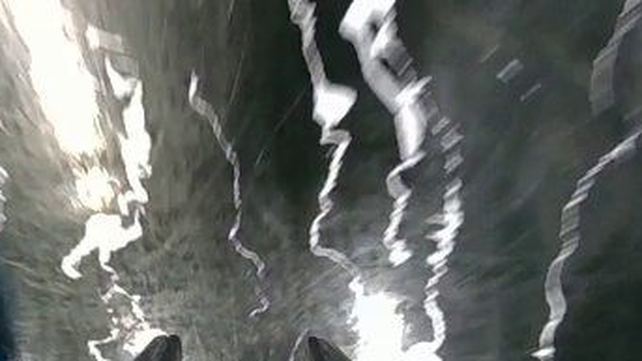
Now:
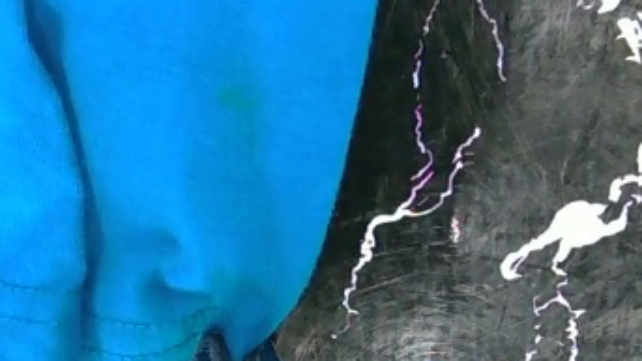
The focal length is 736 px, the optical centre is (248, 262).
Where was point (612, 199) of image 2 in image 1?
[124, 212]
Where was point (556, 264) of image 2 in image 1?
[104, 263]
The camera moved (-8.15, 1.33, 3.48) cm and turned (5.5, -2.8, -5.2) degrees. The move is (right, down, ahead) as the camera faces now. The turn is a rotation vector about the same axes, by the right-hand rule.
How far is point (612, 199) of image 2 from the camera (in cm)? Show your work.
Same point in image 1: (124, 212)
Lens distortion: small
With the camera's turn undone = (124, 212) rotated by (-5.5, 2.8, 5.2) degrees = (163, 273)
Shift in x = 163 − 612 = -449 px
Pixels from centre = 163 − 248 = -85 px
Depth = (focal length × move right − pixels from centre × move ahead) ÷ shift = (736 × (-8.15) − (-85) × 3.48) ÷ (-449) = (-5998.4 − (-295.8)) ÷ (-449) = -5702.6 ÷ (-449) = 12.7 cm
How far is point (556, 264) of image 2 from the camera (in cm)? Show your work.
Same point in image 1: (104, 263)
Lens distortion: small
With the camera's turn undone = (104, 263) rotated by (-5.5, 2.8, 5.2) degrees = (138, 322)
Shift in x = 138 − 556 = -418 px
Pixels from centre = 138 − 248 = -110 px
Depth = (focal length × move right − pixels from centre × move ahead) ÷ shift = (736 × (-8.15) − (-110) × 3.48) ÷ (-418) = (-5998.4 − (-382.8)) ÷ (-418) = -5615.6 ÷ (-418) = 13.4 cm
